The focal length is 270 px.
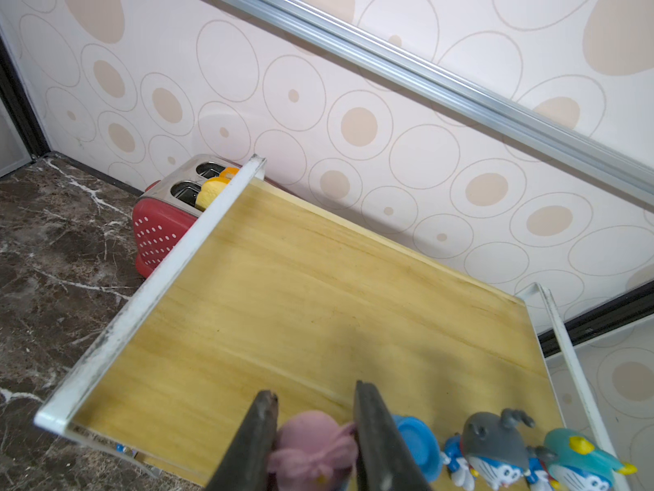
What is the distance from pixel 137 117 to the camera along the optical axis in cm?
51.8

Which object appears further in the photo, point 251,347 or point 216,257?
point 216,257

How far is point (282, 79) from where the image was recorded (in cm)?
41.3

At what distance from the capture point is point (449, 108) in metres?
0.353

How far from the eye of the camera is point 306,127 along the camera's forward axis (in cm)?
45.4

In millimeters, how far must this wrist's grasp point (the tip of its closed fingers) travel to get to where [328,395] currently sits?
73

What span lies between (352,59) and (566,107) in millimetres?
272

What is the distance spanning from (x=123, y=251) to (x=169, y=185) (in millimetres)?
216

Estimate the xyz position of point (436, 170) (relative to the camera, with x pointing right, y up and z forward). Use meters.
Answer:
(0.175, 0.112, 0.448)

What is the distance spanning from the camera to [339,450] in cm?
8.1

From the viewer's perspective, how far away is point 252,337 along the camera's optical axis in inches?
6.53

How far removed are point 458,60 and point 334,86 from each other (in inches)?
6.41

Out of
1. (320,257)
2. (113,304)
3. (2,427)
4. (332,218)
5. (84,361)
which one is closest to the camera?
(84,361)

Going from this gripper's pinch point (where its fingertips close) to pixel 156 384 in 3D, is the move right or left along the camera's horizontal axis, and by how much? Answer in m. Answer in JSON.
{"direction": "left", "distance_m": 0.083}

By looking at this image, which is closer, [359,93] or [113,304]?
[359,93]

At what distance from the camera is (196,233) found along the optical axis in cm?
16.6

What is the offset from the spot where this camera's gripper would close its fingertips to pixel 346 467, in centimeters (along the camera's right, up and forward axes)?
(0.9, -1.0, -1.5)

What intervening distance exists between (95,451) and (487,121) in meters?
0.641

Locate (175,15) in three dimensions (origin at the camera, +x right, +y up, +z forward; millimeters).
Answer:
(-223, 313, 389)

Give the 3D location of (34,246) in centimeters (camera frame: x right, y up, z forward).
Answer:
(-52.1, -0.2, 46.3)

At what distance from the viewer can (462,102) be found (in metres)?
0.348

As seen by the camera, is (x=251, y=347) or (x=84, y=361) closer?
(x=84, y=361)

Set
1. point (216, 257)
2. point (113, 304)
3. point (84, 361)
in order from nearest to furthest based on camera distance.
point (84, 361) → point (216, 257) → point (113, 304)

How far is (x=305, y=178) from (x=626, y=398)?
2.099 feet

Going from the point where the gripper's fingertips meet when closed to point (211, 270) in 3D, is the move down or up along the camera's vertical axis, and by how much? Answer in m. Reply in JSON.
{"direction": "up", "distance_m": 0.034}

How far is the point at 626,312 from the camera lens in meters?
0.494

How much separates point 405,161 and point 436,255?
20.3 cm
